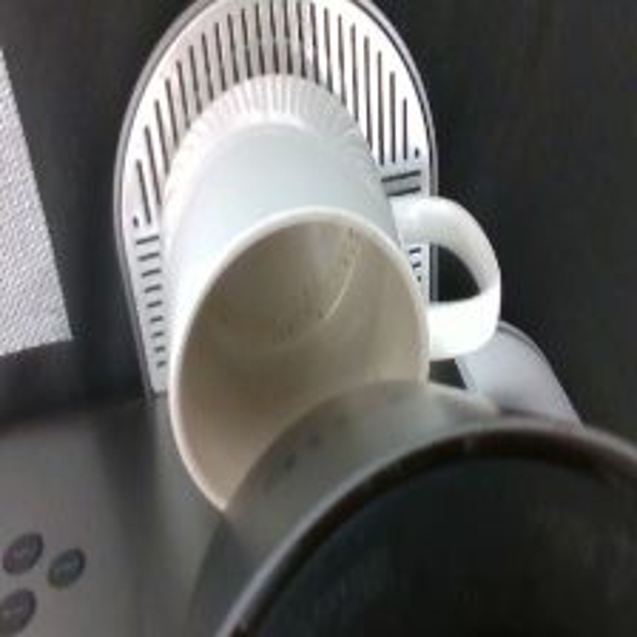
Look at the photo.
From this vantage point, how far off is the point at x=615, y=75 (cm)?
about 35.7 cm

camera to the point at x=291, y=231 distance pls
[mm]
about 325 mm

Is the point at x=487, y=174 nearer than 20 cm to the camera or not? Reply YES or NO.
NO

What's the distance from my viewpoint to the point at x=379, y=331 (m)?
about 0.298 m

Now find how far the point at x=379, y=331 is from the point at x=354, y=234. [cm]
about 4.0 cm

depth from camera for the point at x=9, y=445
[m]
about 0.340 m

